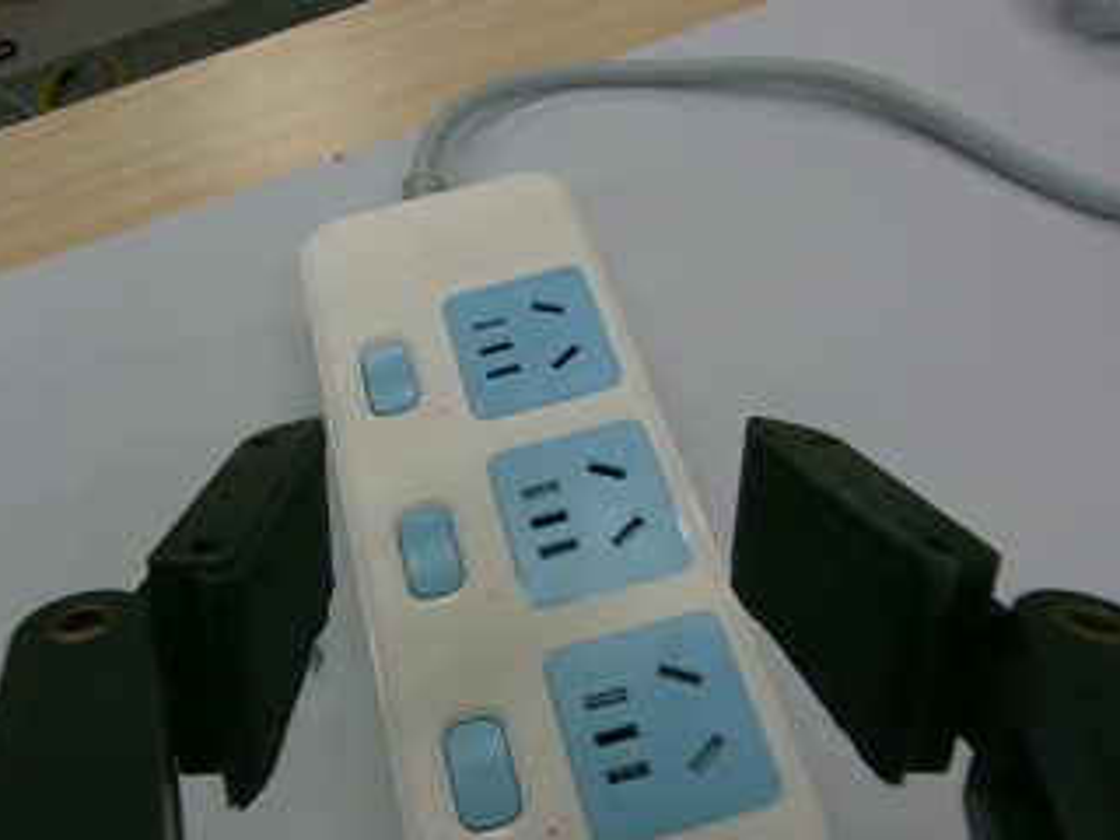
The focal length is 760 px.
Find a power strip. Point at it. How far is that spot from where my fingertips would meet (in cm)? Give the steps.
Where the fingertips would meet: at (537, 471), depth ≈ 11.4 cm
Power strip: at (582, 715), depth ≈ 13.7 cm
Forward = object depth - fingertip depth = 13.7 - 11.4 = 2.3 cm
Right of the fingertips ≈ 1.0 cm
Down from the fingertips ≈ 4.6 cm
Straight-line distance = sqrt(forward^2 + right^2 + down^2) = sqrt(2.3^2 + 1.0^2 + 4.6^2) = 5.2 cm
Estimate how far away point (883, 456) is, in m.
0.183
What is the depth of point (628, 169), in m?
0.230
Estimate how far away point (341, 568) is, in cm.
18.4
